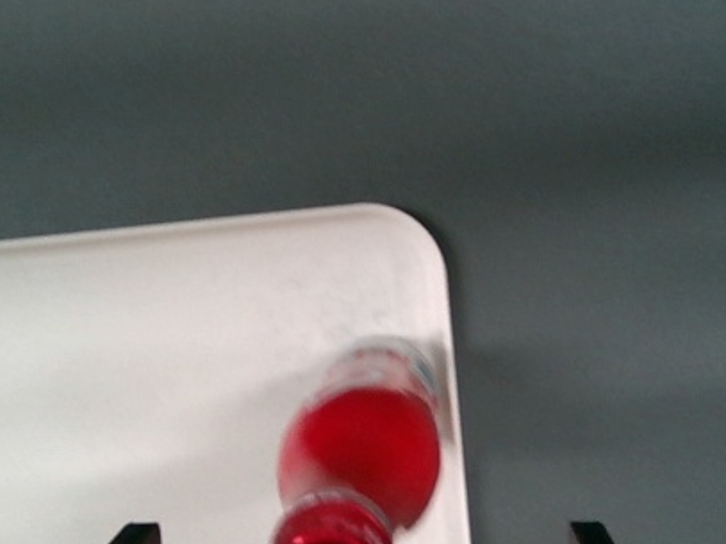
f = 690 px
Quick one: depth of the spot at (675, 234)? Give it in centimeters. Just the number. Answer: 31.2
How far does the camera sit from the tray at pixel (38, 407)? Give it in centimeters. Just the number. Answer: 32.8
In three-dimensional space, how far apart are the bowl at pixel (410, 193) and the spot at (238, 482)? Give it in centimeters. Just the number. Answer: not in the image
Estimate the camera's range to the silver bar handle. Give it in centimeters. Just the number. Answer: not found
